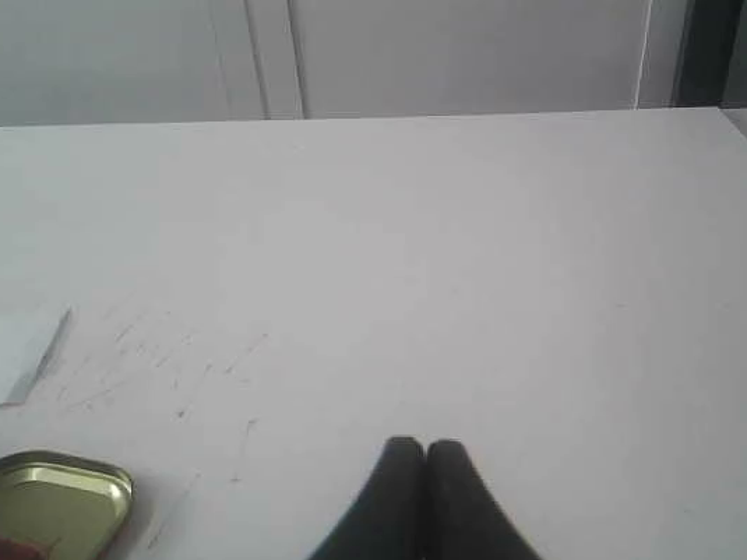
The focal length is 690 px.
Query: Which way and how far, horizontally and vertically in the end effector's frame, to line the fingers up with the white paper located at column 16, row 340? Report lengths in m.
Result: left: 0.251m, down: 0.102m
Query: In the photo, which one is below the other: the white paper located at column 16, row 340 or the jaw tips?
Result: the jaw tips
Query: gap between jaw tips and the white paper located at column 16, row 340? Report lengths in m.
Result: 0.404m
